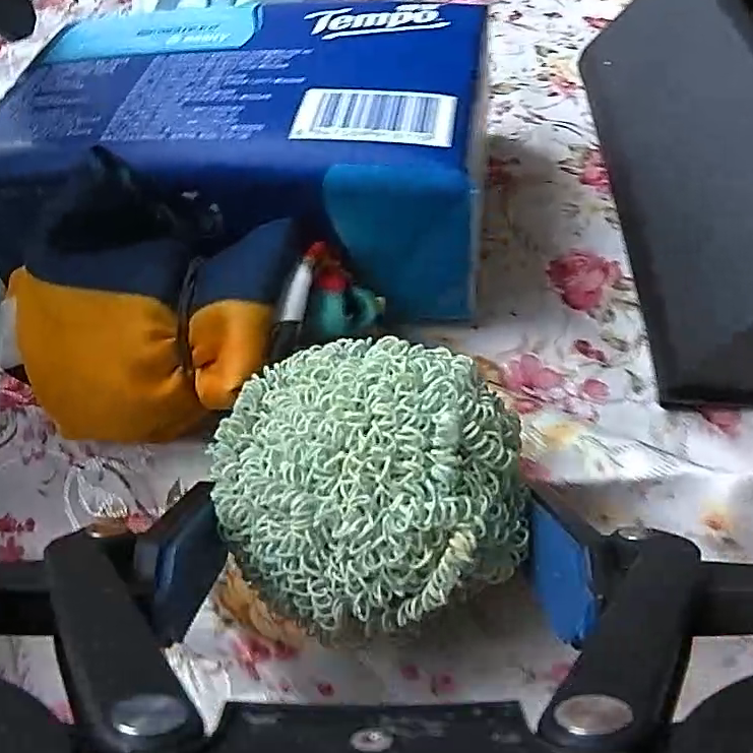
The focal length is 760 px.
1. Which would a tape measure from the camera show a bigger reading for, the tissue pack @ [256, 112] or the green looped scrubber ball @ [368, 498]?
The tissue pack.
2. Which of the green looped scrubber ball @ [368, 498] or the tissue pack @ [256, 112] has the larger y coordinate if y increases downward in the image?
The green looped scrubber ball.
